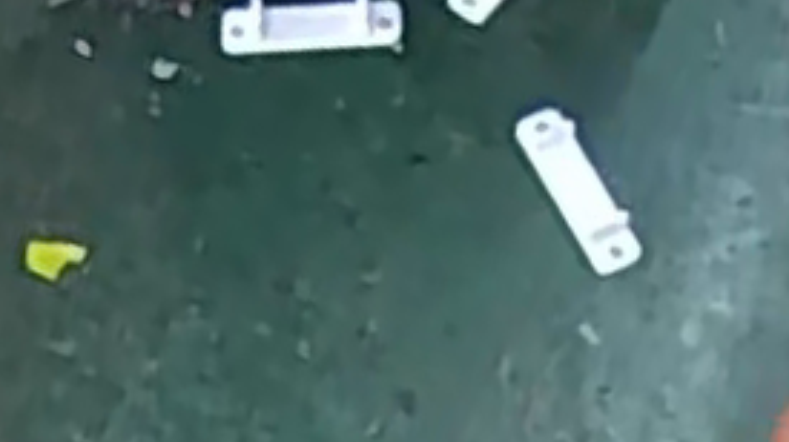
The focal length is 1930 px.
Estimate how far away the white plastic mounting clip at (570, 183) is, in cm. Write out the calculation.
Endpoints: (533, 111), (628, 272)
Real size ≈ 3.7 cm
Size in the image = √((628 − 533)² + (272 − 111)²) = 187 px
Depth = focal length × real size ÷ size in the image = 1930 × 3.7 ÷ 187 = 38.2 cm
